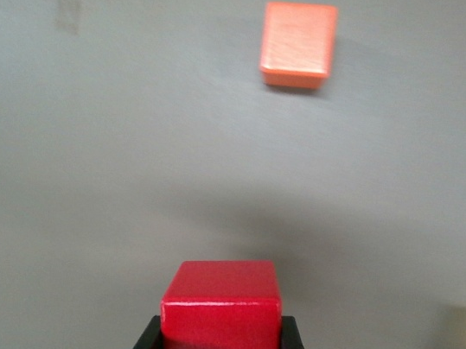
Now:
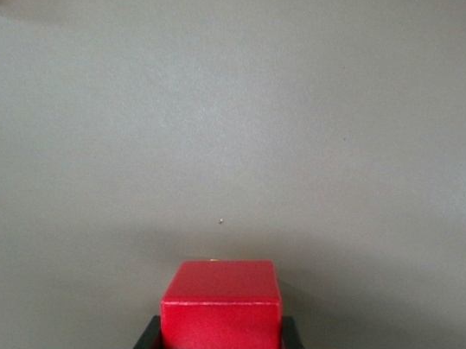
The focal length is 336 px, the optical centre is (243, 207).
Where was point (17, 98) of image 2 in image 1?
[334, 175]
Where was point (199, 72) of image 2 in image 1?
out of view
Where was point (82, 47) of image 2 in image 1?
[396, 132]
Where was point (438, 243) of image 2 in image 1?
out of view
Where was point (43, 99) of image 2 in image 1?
[357, 176]
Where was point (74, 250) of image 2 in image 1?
[372, 299]
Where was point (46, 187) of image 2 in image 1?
[353, 248]
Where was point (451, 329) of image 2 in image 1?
out of view
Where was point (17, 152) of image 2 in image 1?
[330, 219]
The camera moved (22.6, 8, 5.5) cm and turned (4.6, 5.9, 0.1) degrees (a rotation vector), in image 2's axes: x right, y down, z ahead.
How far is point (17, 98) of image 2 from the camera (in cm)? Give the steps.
Same point in image 1: (334, 175)
Lens distortion: small
Corrected for the turn = (334, 175) rotated by (-4.6, -5.9, -0.1) degrees = (297, 202)
Shift in x = 297 - 17 = 280 px
Pixels from centre = 297 - 243 = 54 px
Depth = (focal length * move right - pixels from centre * move ahead) / shift = (336 * 22.6 - 54 * 5.5) / 280 = (7593.6 - 297) / 280 = 7296.6 / 280 = 26.1 cm
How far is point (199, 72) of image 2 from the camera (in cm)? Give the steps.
Same point in image 1: out of view, so can't triangulate
Estimated depth: about 25.5 cm
